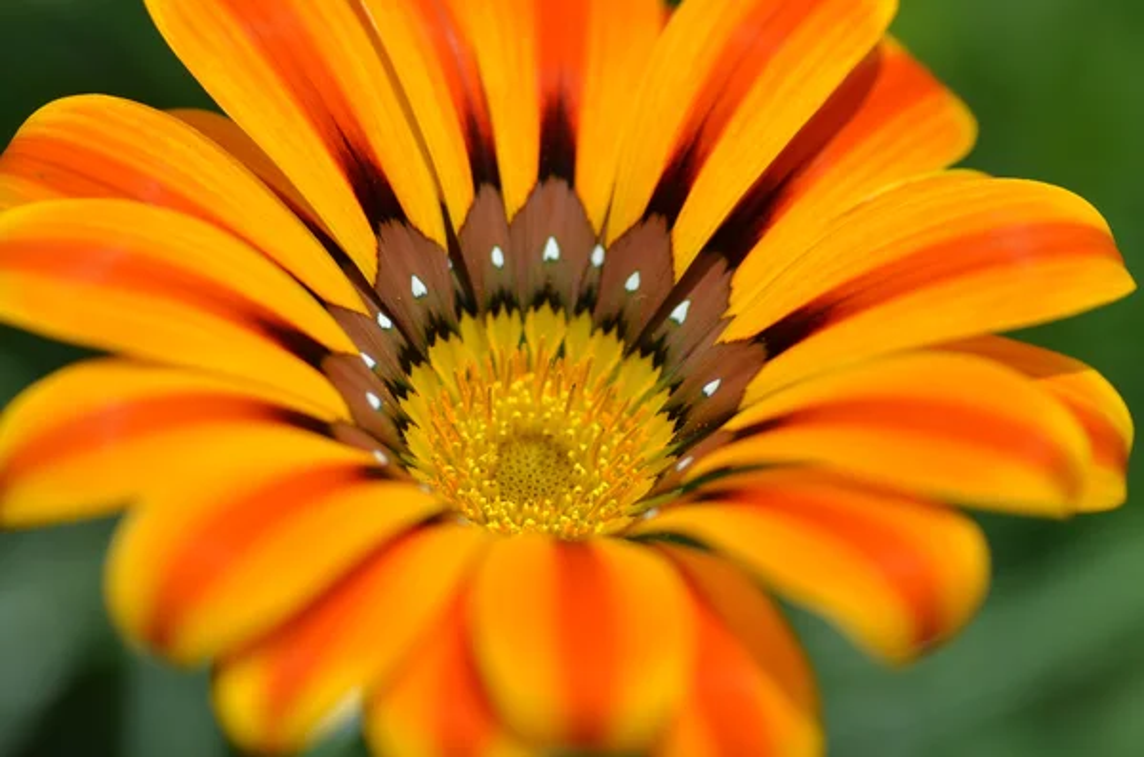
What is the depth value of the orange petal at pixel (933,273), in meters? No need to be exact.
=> Approximately 0.16 meters.
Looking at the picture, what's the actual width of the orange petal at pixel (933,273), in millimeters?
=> Approximately 11 millimeters.
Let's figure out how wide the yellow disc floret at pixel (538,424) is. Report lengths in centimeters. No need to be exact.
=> Approximately 2 centimeters.
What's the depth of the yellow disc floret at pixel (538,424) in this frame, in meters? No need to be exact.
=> Approximately 0.18 meters.
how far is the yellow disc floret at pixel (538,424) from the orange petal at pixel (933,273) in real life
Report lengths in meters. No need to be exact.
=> Approximately 0.04 meters.
